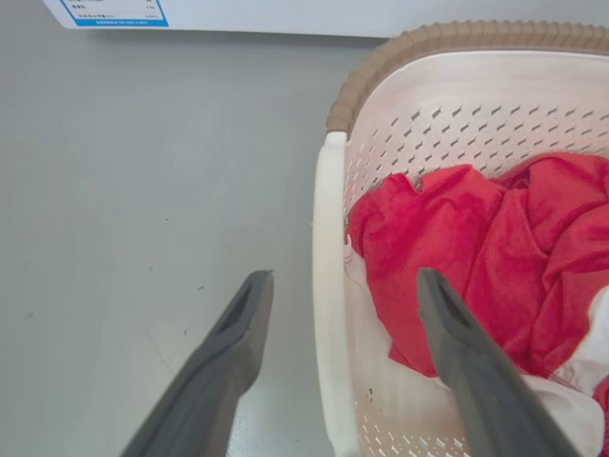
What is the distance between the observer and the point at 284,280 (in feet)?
0.925

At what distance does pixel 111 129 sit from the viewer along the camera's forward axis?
30.9 cm

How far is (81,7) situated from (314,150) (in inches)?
8.24

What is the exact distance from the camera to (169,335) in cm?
27.4

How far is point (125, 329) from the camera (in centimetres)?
27.5

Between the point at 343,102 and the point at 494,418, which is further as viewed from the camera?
the point at 343,102

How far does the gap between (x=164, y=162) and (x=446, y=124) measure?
21.7 centimetres

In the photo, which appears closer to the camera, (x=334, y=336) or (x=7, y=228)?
(x=334, y=336)

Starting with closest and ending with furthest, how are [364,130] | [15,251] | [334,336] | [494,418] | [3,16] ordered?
[494,418] < [334,336] < [364,130] < [15,251] < [3,16]

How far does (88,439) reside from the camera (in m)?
0.259

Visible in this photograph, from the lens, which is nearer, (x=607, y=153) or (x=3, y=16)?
(x=607, y=153)

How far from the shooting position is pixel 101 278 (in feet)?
0.927

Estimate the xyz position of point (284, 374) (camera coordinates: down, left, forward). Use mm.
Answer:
(107, 15, 269)

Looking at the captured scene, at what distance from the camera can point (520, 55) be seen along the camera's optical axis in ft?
0.562

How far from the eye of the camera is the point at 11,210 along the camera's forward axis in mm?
294

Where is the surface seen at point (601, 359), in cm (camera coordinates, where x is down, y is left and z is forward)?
(7.4, -16.5, 18.0)

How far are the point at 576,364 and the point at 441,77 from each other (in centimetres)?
17.7

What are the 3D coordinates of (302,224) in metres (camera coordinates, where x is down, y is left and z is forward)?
(-0.004, 0.002, 0.292)

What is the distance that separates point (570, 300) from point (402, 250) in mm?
111

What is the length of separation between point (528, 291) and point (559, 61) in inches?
5.44

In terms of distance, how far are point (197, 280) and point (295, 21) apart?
8.69 inches

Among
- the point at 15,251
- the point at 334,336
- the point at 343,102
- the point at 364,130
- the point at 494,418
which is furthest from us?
the point at 15,251

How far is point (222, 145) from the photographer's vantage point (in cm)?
30.6
